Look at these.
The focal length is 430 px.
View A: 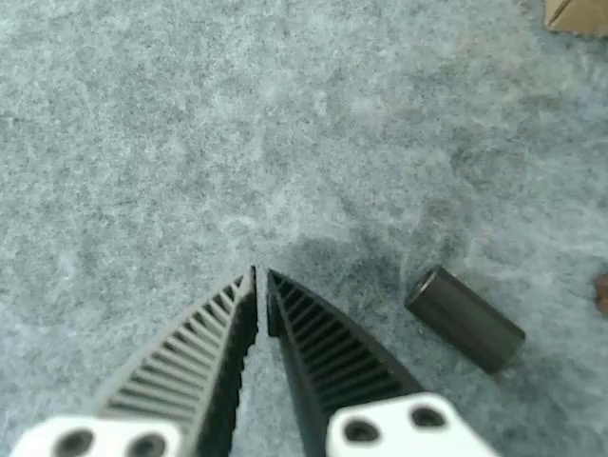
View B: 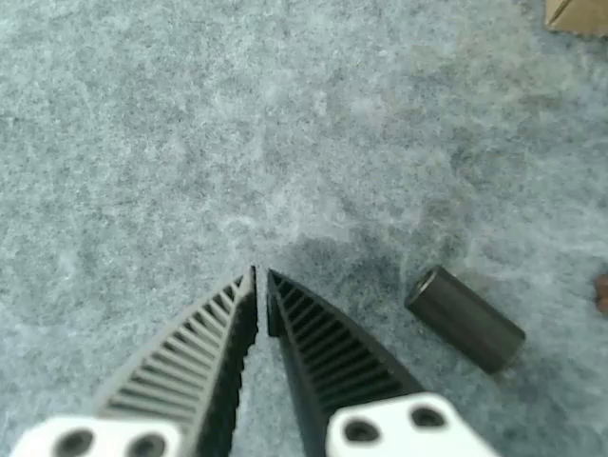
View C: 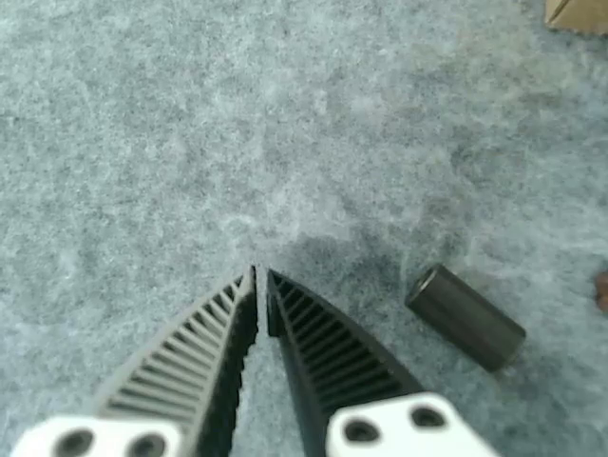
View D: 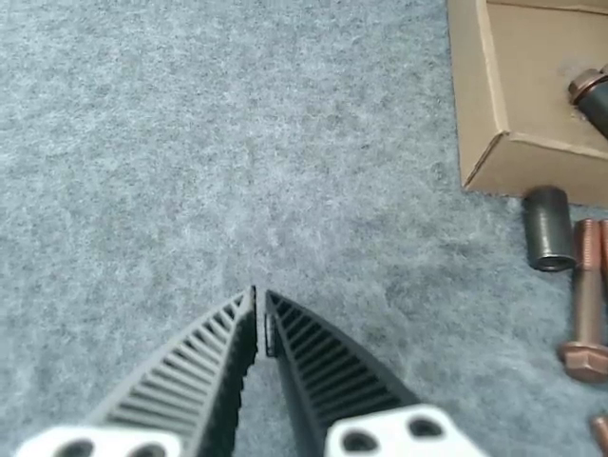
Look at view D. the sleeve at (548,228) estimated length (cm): 3.7
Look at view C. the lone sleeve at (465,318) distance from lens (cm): 12.7
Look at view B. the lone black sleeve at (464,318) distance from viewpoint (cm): 12.5
